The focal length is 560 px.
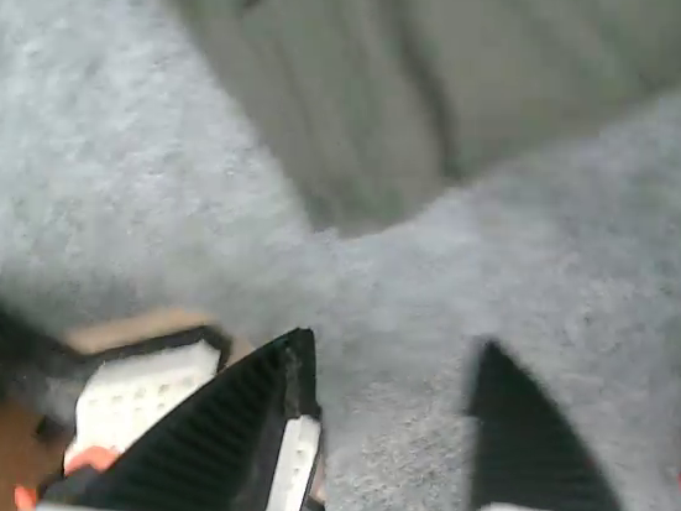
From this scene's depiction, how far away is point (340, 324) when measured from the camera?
0.221m

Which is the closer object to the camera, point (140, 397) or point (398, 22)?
point (398, 22)

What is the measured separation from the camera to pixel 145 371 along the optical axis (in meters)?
0.226

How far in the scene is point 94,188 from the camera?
0.199 meters

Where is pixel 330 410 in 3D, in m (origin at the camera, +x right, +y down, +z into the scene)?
(-0.004, 0.068, 0.244)

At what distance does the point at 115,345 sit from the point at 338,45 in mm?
154

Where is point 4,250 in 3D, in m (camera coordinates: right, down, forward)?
(-0.127, -0.002, 0.214)

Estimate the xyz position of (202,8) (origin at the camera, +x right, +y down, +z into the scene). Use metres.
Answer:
(-0.041, -0.072, 0.165)

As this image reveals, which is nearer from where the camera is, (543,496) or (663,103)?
(543,496)

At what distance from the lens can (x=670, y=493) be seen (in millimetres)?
256

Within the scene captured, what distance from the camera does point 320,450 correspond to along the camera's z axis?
0.254 meters

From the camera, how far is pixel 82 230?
0.208 m

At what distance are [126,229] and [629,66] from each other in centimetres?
17.6

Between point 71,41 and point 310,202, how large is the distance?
3.48 inches

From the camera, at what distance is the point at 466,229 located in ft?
0.643

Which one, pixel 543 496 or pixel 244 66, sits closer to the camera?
pixel 543 496

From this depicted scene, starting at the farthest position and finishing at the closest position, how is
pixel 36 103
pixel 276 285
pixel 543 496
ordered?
pixel 276 285 → pixel 36 103 → pixel 543 496

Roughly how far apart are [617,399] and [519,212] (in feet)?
0.327

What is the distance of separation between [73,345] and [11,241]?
0.051 m

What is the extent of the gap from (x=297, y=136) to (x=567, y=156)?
88 mm

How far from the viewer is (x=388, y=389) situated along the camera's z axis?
0.235m

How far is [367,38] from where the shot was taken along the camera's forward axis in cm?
16.6

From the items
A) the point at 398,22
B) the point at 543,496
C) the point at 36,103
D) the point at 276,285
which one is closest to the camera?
the point at 543,496
